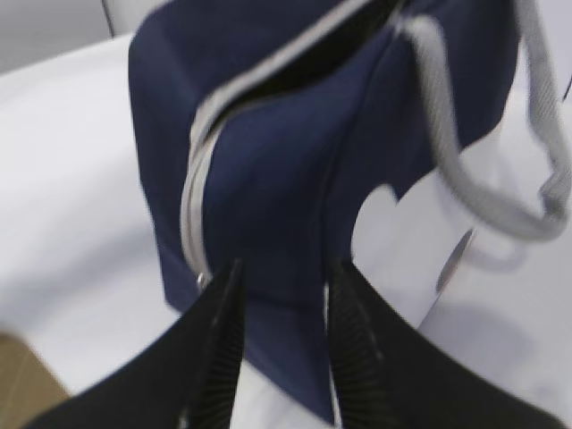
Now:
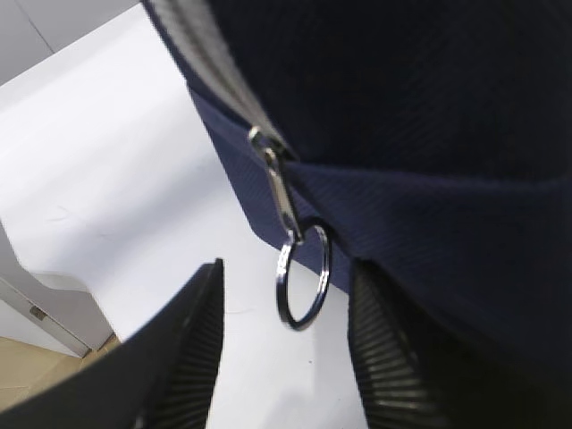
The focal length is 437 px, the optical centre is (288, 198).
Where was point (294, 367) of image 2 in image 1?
hidden
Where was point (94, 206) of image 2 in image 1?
[14, 264]
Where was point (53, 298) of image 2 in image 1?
out of view
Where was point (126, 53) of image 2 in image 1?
[37, 111]
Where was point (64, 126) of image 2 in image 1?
out of view
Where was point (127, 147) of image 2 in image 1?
[43, 211]
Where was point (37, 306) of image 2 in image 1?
out of view
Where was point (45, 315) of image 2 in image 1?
out of view
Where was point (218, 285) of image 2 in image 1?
on the gripper
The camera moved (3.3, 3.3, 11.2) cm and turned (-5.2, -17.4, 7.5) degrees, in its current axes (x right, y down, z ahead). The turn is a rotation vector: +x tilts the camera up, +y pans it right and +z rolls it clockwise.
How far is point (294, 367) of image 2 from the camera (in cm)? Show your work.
Same point in image 1: hidden, so can't triangulate
Depth ≈ 16.4 cm
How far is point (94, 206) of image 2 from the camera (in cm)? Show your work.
Same point in image 1: (14, 264)
Lens distortion: small
Corrected for the turn = (14, 264) rotated by (5.2, 17.4, -7.5) degrees = (182, 241)
Parallax in x = 182 - 94 = 88 px
Pixels from centre = 182 - 288 = -106 px
Depth = (focal length * move right - pixels from centre * move ahead) / parallax = (437 * 3.3 - (-106) * 11.2) / 88 = (1442.1 - (-1187.2)) / 88 = 2629.3 / 88 = 29.9 cm
